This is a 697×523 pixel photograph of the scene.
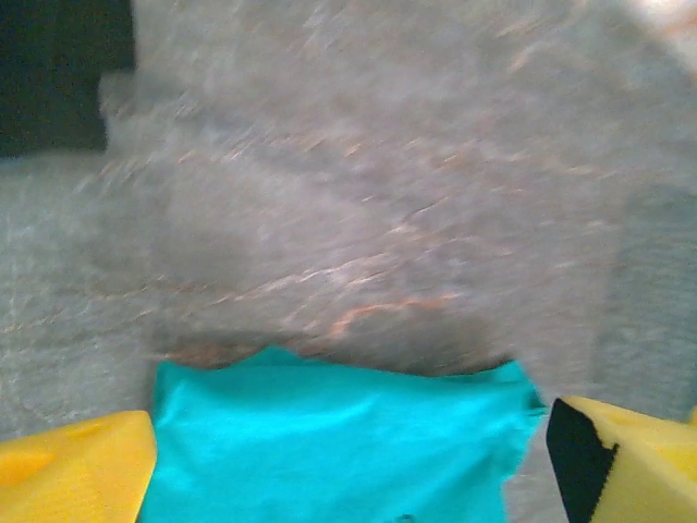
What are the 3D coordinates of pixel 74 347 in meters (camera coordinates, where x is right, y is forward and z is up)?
(-0.118, 0.186, -0.037)

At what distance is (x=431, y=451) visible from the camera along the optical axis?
24.6 centimetres

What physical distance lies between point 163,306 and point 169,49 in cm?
11.5

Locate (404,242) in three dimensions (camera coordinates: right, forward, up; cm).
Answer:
(3.6, 25.3, 1.2)

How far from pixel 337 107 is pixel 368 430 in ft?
0.549

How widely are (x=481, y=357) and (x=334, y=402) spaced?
135 mm

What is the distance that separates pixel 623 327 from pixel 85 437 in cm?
40.3

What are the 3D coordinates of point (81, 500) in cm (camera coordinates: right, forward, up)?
(-4.3, 6.9, -3.9)

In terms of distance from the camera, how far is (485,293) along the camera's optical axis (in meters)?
0.286

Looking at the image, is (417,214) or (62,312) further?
(417,214)

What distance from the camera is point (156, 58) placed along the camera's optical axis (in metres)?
0.184

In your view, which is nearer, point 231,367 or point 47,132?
point 47,132

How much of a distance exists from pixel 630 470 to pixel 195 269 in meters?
0.181

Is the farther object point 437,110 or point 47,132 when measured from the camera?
point 437,110

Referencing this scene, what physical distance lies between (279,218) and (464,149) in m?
0.124

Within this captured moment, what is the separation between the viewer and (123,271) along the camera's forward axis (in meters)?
0.191

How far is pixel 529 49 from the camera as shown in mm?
272

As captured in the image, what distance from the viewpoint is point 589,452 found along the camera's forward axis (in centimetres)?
7.8

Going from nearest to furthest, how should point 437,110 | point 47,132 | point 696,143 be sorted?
point 47,132 < point 437,110 < point 696,143

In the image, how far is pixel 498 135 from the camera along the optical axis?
0.272m

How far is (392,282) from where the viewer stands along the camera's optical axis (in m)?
0.253

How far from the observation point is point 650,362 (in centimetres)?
38.8

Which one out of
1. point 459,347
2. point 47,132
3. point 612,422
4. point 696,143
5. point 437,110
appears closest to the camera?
point 612,422
